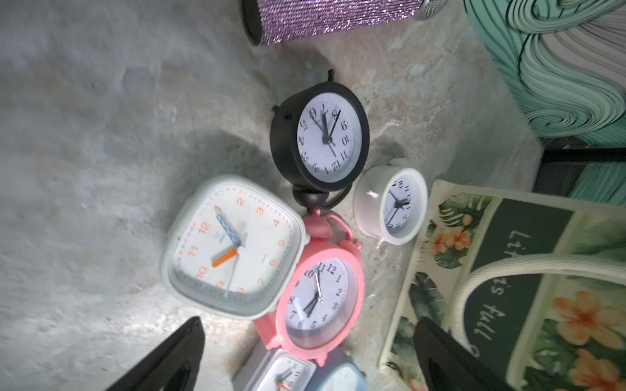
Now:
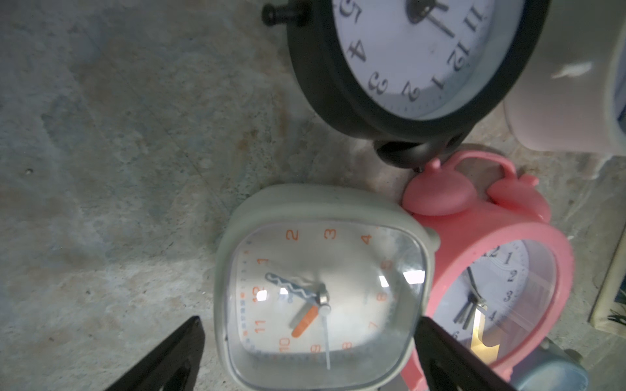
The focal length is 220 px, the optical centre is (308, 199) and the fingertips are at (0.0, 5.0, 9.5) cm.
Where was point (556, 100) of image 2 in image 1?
[368, 205]
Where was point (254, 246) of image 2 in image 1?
[217, 197]
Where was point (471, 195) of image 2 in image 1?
[329, 232]
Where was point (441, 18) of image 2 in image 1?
[333, 147]
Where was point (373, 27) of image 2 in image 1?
[309, 136]
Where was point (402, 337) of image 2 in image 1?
[275, 291]
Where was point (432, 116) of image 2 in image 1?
[323, 180]
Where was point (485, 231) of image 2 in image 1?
[330, 247]
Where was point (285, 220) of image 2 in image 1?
[242, 191]
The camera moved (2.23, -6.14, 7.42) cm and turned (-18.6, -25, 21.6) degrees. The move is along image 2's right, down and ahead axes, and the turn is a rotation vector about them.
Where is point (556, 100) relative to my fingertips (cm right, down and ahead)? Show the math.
Match in image 1: (368, 205)
Lens distortion: small
Corrected for the turn = (368, 205) rotated by (18.6, 25, -21.6) degrees = (483, 70)
Shift in x = 483 - 556 = -73 px
Pixels from centre = 483 - 308 = 175 px
Depth = (focal length * move right - pixels from centre * move ahead) / shift = (220 * 2.23 - 175 * 7.42) / (-73) = (490.6 - 1298.5) / (-73) = -807.9 / (-73) = 11.1 cm
Right of the camera: about 12.5 cm
Down from the camera: about -4.7 cm
Offset = (right, down, depth) - fingertips = (12.5, -4.7, 11.1) - (0.0, 5.0, 9.5) = (12.5, -9.7, 1.6) cm
Is that point where the fingertips would close? no
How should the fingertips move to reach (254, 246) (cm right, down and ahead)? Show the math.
Match in image 1: (217, 197)
Lens distortion: small
Corrected for the turn = (217, 197) rotated by (18.6, 25, -21.6) degrees = (307, 142)
Shift in y = 142 - 246 = -104 px
Pixels from centre = 142 - 199 = -57 px
Depth = (focal length * move down - pixels from centre * move ahead) / shift = (220 * (-6.14) - (-57) * 7.42) / (-104) = (-1350.8 - (-422.94)) / (-104) = -927.86 / (-104) = 8.9 cm
Right of the camera = (x - centre x) * depth / focal length = (254 - 308) * 8.9 / 220 = -2.2 cm
Down from the camera = (y - centre y) * depth / focal length = (246 - 199) * 8.9 / 220 = 1.9 cm
Offset = (right, down, depth) - fingertips = (-2.2, 1.9, 8.9) - (0.0, 5.0, 9.5) = (-2.2, -3.1, -0.6) cm
Is that point where the fingertips would close? no
